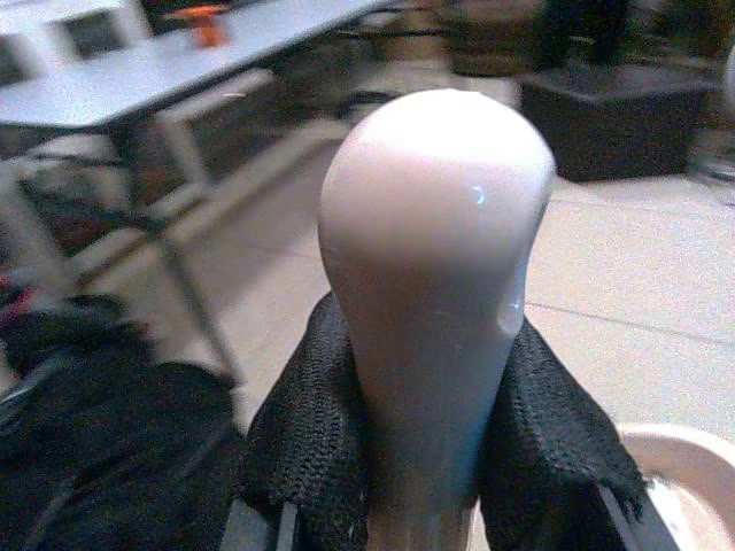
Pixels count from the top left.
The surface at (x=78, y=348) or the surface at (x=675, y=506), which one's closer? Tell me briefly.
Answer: Looks like the surface at (x=675, y=506).
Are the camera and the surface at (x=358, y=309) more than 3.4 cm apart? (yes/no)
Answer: Yes.
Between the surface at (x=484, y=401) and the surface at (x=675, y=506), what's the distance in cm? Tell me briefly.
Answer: Roughly 62.9 cm in a straight line.
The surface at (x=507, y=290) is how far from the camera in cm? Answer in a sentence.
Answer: The camera is 5.8 cm from the surface at (x=507, y=290).
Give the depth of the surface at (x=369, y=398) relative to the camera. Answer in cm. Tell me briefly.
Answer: Somewhere near 6.3 cm.
